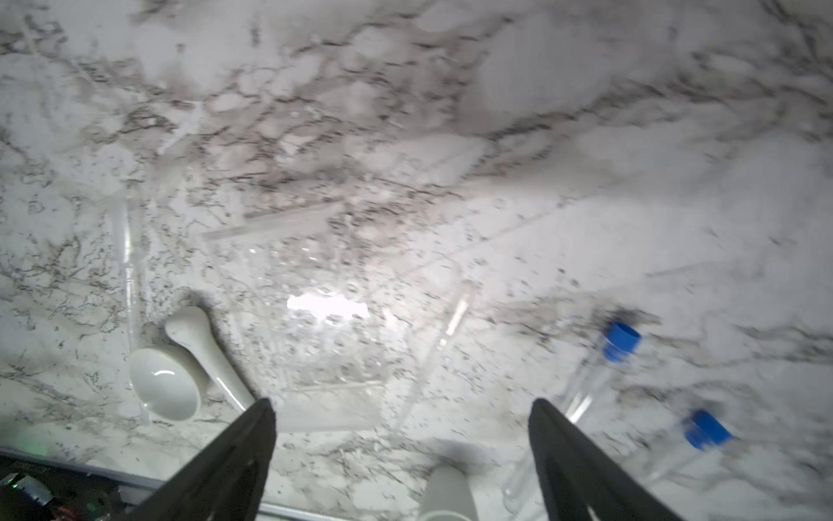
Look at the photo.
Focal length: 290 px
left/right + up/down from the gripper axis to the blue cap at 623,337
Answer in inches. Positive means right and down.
(5.1, 1.2)

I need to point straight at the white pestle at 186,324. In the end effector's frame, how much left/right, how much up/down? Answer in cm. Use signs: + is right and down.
(-15.0, 4.9)

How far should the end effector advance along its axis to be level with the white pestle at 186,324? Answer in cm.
10.1

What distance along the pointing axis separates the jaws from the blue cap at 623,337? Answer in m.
0.066

